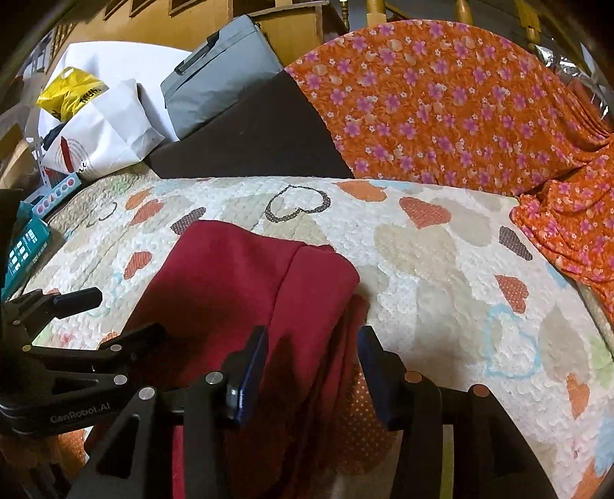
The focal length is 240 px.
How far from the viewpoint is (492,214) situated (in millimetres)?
336

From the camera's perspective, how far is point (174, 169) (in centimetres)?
59.3

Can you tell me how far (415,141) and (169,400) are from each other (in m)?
0.523

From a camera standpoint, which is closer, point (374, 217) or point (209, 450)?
point (209, 450)

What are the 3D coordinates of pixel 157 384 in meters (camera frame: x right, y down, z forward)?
(-0.099, 0.074, 0.119)

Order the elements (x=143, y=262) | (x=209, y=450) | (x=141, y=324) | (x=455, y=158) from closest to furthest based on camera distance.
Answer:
(x=209, y=450)
(x=141, y=324)
(x=143, y=262)
(x=455, y=158)

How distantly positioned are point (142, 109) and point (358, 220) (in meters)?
0.817

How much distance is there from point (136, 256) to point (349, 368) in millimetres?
380

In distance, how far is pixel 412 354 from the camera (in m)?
0.191

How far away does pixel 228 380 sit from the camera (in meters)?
0.075

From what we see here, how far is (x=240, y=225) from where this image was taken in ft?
1.135

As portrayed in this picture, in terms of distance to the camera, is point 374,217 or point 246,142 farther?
point 246,142

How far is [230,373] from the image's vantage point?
79 millimetres

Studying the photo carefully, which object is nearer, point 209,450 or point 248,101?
point 209,450

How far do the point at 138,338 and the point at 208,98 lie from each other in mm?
621

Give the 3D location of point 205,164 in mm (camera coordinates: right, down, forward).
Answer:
(-280, -292, 553)

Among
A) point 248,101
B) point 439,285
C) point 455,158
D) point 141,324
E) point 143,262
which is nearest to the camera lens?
point 141,324

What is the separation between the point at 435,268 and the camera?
25.9 cm

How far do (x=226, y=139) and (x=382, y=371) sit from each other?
0.604 m

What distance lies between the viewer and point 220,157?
1.740 feet

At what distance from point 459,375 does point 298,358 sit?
6.07 inches

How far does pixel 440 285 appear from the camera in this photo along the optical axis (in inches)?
9.56

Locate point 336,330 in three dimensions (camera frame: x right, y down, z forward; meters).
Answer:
(0.021, 0.042, 0.169)
